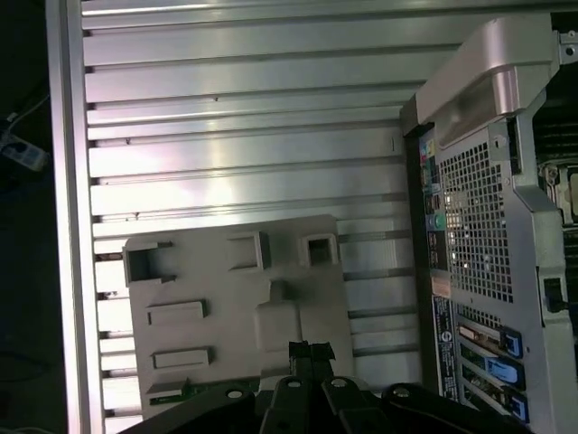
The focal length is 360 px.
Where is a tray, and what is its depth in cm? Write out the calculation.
Pixel: (226, 297)
Edges: (133, 326), (345, 297)
Size in pixels = sqrt((345 - 133)**2 + (326 - 297)**2) = 214 px
Physical size ~ 21.6 cm
Distance = focal length * physical size / size in pixels = 360 * 21.6 / 214 = 36.3 cm
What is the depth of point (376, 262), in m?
0.37
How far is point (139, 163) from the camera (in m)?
0.37
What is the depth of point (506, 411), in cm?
27.7
